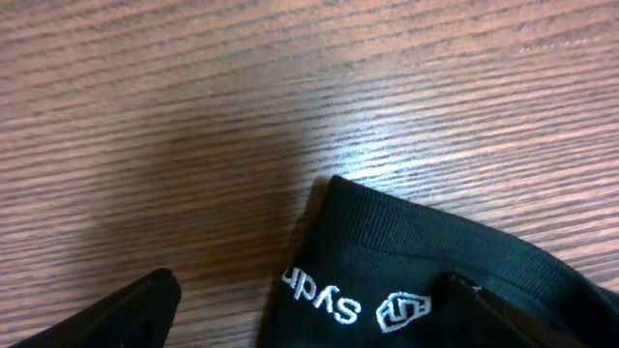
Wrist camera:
The distance from the gripper fingertips to the black T-shirt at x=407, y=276 is what? (in cm) Use a full sentence.
=> The black T-shirt is located 3 cm from the end effector's fingertips.
